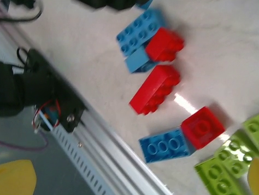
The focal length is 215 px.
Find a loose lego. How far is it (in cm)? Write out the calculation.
Position in the image: (155, 88)
Edges: (136, 112), (173, 66)
Size in the image = sqrt((173 - 136)^2 + (112 - 66)^2) = 59 px
Physical size: about 6.9 cm
Distance = focal length * physical size / size in the image = 215 * 6.9 / 59 = 25.1 cm
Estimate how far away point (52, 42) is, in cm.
41.1
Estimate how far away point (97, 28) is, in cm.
33.3
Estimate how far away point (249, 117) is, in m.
0.21
